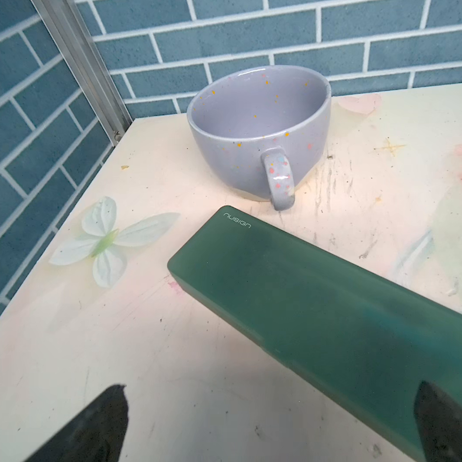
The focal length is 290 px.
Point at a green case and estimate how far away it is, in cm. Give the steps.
Location: (367, 339)
Edges: (311, 383), (365, 270)
Size in the image = sqrt((365 - 311)**2 + (383 - 270)**2) = 125 px
Real size ~ 7.4 cm
Depth = focal length * real size / size in the image = 290 * 7.4 / 125 = 17.2 cm
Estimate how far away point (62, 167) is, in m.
0.380
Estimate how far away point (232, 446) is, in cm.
15.4
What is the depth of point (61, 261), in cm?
25.8
